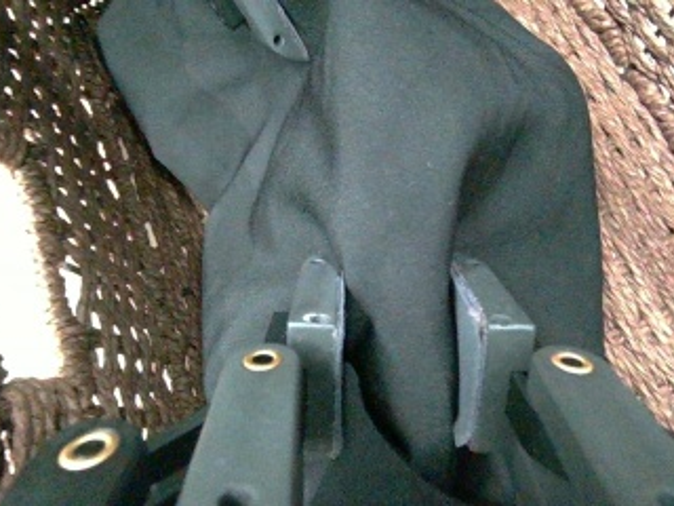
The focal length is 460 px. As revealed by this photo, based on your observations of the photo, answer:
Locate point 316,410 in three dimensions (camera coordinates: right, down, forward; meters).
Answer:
(-0.003, 0.026, 0.075)

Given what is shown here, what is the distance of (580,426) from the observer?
5.5 cm

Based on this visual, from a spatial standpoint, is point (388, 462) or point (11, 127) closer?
point (388, 462)

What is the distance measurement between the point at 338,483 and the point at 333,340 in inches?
1.01

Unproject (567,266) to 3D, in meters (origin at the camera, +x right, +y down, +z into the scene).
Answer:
(0.066, 0.004, 0.130)

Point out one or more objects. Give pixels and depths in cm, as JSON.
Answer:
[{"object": "cloth", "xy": [405, 135], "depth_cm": 9.3}]

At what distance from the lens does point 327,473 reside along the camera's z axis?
0.078 metres

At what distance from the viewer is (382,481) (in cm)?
7.9

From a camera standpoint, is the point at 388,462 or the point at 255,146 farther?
the point at 255,146

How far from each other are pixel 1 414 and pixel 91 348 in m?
0.045

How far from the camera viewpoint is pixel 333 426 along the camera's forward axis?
7.5cm

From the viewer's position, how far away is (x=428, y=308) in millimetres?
86

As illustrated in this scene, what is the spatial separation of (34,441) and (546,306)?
5.36 inches

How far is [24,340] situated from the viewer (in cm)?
13.1

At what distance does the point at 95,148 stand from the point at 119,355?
0.344 feet

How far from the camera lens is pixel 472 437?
0.076m

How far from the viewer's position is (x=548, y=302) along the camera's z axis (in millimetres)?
123
